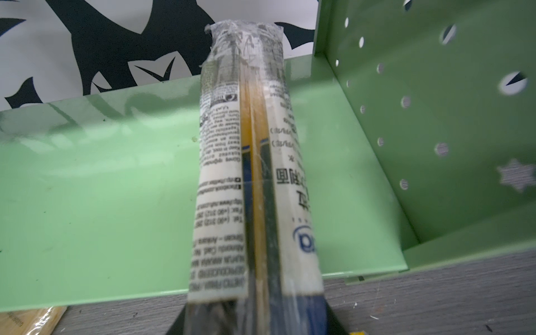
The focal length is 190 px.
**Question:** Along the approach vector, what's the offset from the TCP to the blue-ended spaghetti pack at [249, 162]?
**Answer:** 0.017 m

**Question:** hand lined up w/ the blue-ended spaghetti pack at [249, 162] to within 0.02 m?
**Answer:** no

